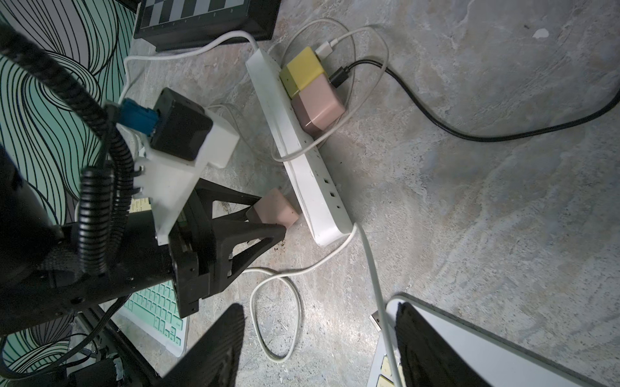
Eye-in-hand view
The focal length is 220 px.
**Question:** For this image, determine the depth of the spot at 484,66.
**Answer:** 18 centimeters

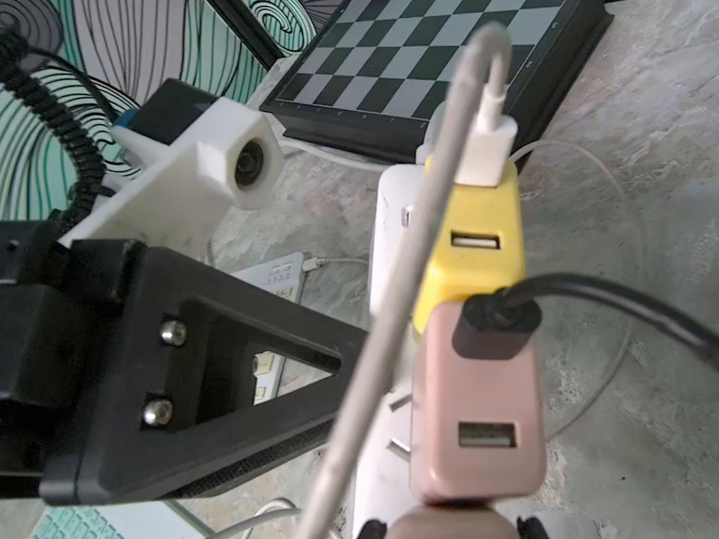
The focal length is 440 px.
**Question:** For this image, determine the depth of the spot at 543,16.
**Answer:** 33 centimeters

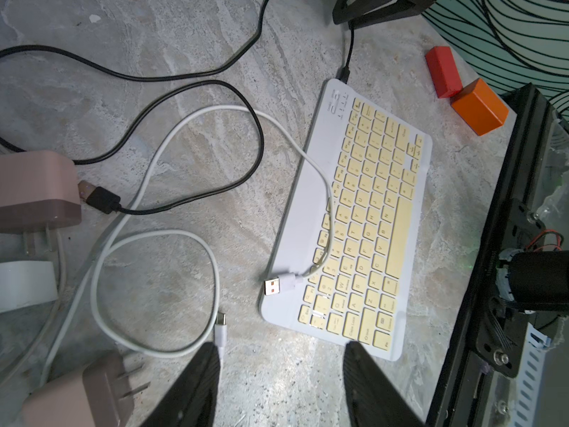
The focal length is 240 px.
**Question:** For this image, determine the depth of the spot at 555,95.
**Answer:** 40 centimeters

